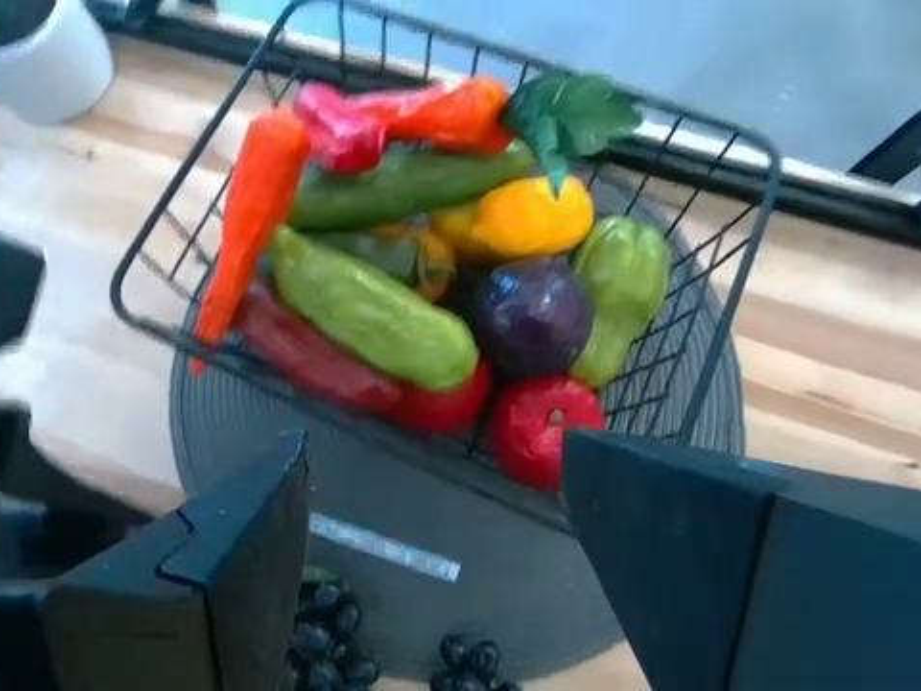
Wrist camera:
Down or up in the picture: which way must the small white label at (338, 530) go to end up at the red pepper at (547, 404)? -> up
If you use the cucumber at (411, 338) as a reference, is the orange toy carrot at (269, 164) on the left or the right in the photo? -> left
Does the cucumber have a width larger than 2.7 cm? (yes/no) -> yes
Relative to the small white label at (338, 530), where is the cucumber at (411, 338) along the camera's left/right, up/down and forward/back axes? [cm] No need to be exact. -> 4 cm right, 12 cm up, 8 cm back
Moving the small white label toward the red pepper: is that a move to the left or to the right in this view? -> right
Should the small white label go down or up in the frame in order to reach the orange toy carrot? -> up
